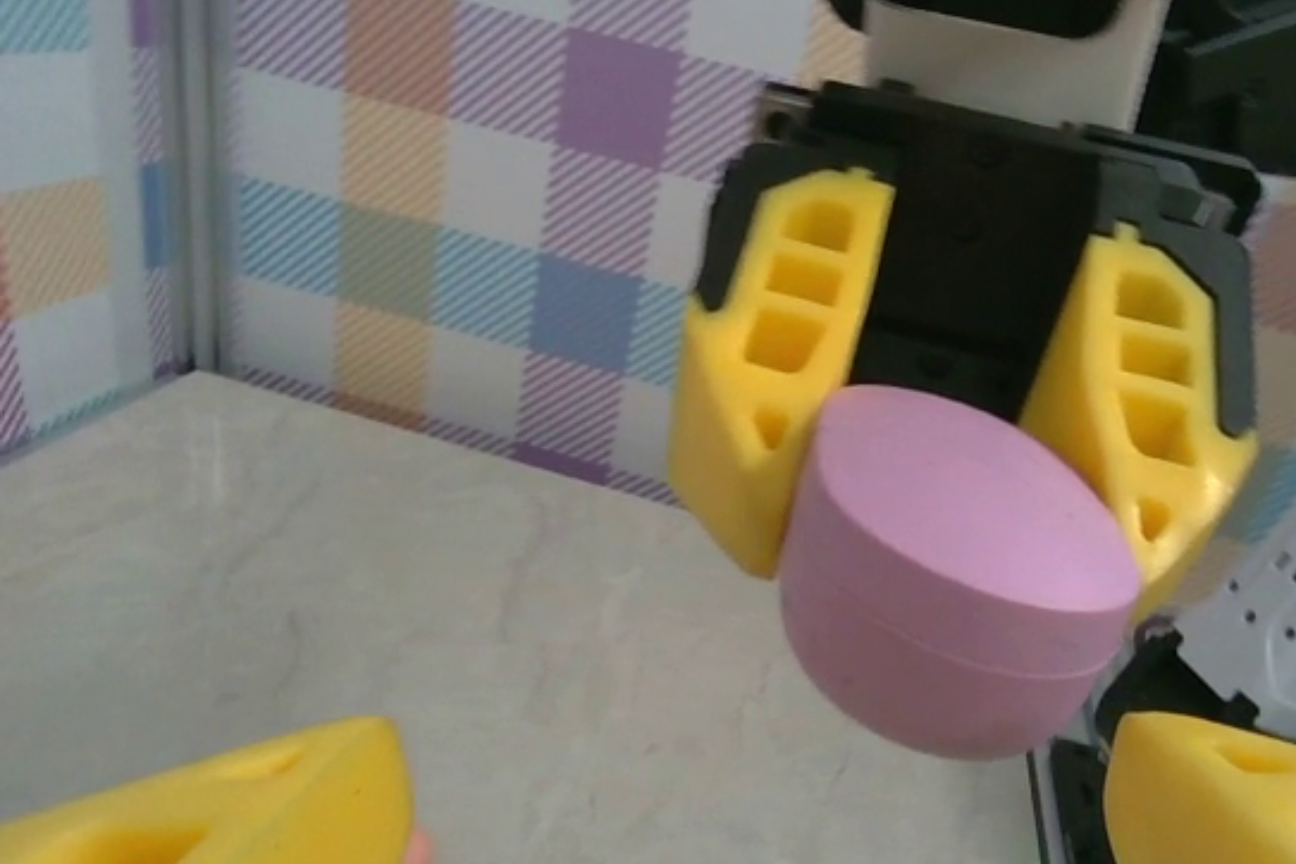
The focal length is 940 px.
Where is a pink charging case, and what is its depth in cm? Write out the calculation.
Location: (958, 576)
Edges: (790, 528), (1121, 638)
Span in the image = sqrt((1121 - 790)**2 + (638 - 528)**2) = 349 px
Actual span ~ 3.7 cm
Depth = focal length * actual span / span in the image = 940 * 3.7 / 349 = 10.0 cm
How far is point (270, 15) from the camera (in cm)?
72.9
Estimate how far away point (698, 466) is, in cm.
13.5
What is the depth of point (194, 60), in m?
0.72
